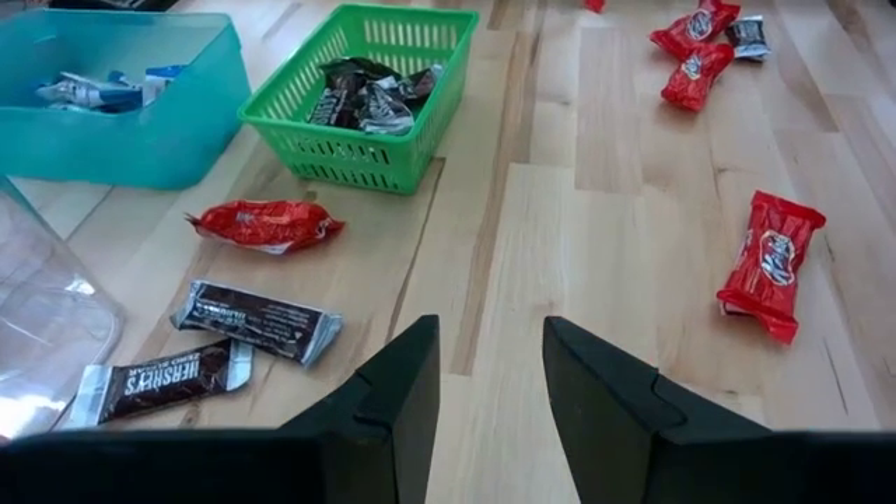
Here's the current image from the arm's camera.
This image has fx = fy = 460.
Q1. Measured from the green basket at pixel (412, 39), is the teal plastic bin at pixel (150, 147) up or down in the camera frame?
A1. down

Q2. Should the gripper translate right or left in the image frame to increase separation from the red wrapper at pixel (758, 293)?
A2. left

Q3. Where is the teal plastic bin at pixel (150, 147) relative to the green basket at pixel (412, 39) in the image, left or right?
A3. left

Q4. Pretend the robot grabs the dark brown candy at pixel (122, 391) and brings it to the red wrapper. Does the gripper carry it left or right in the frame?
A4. right

